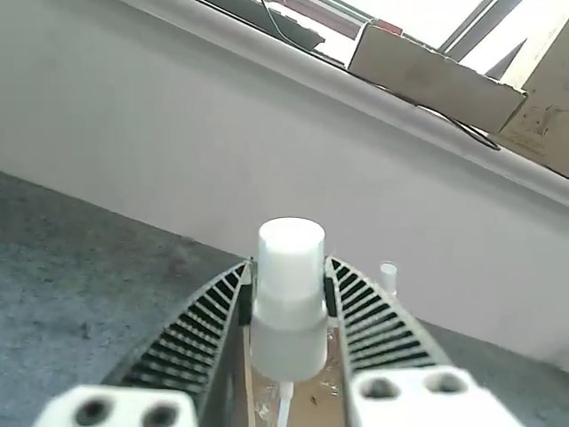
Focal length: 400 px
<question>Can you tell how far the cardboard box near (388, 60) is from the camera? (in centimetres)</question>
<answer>39.1 cm</answer>
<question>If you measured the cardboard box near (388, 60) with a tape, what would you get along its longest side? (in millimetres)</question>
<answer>171 mm</answer>
